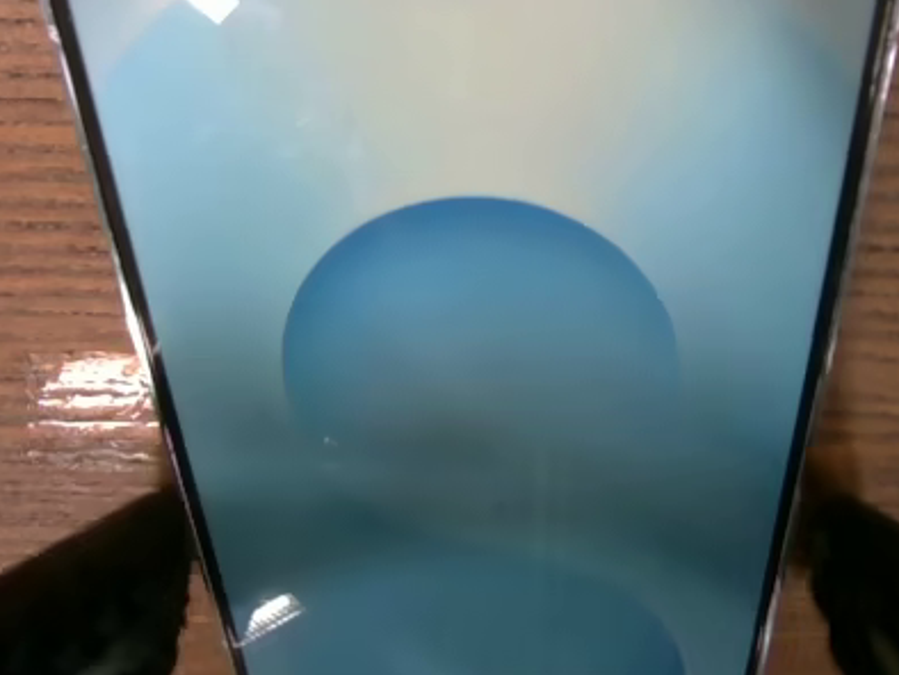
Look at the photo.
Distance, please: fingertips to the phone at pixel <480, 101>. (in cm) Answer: Approximately 5.8cm.
